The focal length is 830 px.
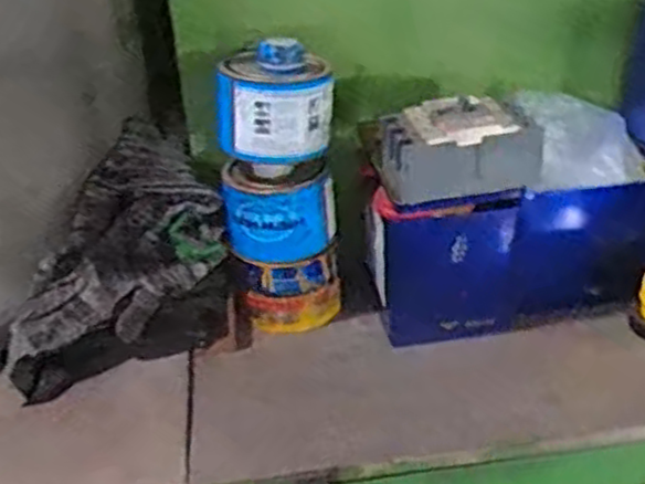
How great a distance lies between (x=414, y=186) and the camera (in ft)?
2.393

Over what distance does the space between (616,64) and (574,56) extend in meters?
0.047

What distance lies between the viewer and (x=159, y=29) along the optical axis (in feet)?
3.807

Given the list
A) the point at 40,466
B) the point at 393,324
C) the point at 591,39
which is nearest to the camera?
the point at 40,466

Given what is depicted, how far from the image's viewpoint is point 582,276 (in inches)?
33.83

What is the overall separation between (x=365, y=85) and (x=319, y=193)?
0.490 ft

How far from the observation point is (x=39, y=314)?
0.786 m

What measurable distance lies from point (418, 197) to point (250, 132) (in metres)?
0.165

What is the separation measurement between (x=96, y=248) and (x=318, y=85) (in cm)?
26.0

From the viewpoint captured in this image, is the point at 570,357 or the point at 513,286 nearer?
the point at 570,357

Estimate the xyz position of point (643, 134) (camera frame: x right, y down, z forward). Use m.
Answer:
(0.350, -0.118, 0.894)

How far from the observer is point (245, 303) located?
0.821 metres

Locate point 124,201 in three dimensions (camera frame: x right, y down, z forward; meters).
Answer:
(-0.181, -0.037, 0.774)

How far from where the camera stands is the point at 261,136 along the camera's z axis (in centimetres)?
76.4

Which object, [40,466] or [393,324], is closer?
[40,466]

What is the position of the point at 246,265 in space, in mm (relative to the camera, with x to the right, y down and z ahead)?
(-74, 23, 820)

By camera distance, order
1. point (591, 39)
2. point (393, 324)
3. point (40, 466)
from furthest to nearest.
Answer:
point (591, 39) → point (393, 324) → point (40, 466)

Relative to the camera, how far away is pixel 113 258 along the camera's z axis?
2.637 feet

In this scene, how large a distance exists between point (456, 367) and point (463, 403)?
38mm

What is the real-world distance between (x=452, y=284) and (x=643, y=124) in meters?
0.295

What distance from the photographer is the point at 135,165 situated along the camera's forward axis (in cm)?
78.2

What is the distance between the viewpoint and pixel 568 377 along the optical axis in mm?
749

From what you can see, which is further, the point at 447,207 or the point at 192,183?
the point at 192,183
